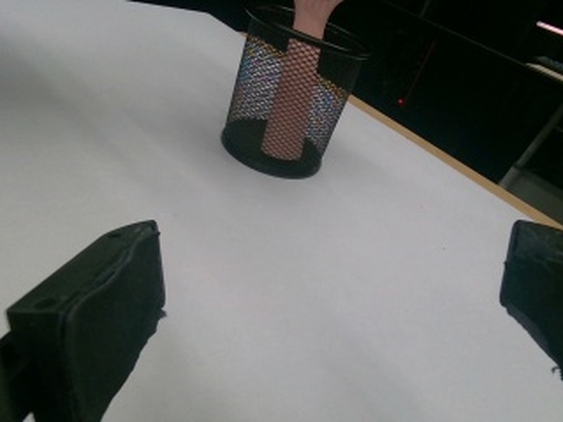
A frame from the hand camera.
Please report the distance between the lens and the cup @ x=291, y=97.
(1) 251 millimetres (2) 63 millimetres (3) 32 millimetres (4) 126 millimetres
1
What's the distance from my viewpoint to pixel x=285, y=238?
(1) 156 millimetres (2) 230 millimetres
2
Farther one, pixel x=468, y=44 or pixel x=423, y=278?
(1) pixel x=468, y=44 (2) pixel x=423, y=278
1
What's the length of the vector from pixel x=423, y=278 to the cup @ x=291, y=97?
(1) 145 millimetres (2) 249 millimetres (3) 49 millimetres (4) 84 millimetres
1
Depth reading at pixel x=187, y=257?
(1) 298 millimetres (2) 82 millimetres (3) 194 millimetres (4) 126 millimetres
3
